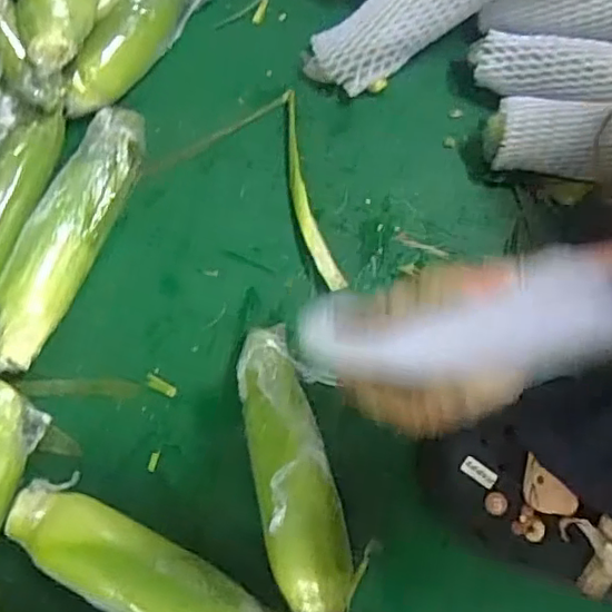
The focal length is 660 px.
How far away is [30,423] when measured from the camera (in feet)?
1.655

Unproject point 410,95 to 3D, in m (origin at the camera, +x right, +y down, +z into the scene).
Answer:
(0.103, -0.209, 0.649)

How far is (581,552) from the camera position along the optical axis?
17.84 inches

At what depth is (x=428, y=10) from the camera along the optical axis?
0.600m

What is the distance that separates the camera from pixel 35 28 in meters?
0.527

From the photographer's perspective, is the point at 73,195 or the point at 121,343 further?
the point at 121,343

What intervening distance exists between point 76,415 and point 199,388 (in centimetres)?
10.0

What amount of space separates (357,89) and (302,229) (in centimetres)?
15.5

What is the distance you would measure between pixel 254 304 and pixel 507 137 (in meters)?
0.267

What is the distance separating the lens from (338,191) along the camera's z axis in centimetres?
61.6

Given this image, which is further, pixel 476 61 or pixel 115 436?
pixel 476 61

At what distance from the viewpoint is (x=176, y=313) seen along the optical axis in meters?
0.570

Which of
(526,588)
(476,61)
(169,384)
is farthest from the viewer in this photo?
(476,61)

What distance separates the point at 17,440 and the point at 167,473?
0.115m

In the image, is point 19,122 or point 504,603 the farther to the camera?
point 19,122

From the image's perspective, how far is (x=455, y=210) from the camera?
0.608m

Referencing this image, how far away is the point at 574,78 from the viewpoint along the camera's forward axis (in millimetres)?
608

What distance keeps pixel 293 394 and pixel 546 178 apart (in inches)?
12.13

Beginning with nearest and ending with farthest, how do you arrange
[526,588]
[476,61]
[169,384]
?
[526,588], [169,384], [476,61]

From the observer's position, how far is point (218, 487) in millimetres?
536

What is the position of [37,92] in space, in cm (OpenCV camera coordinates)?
(-22.5, -17.9, 54.7)

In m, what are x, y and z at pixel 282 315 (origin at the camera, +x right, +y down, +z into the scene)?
(-0.020, 0.008, 0.568)

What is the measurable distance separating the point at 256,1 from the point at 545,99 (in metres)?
0.301
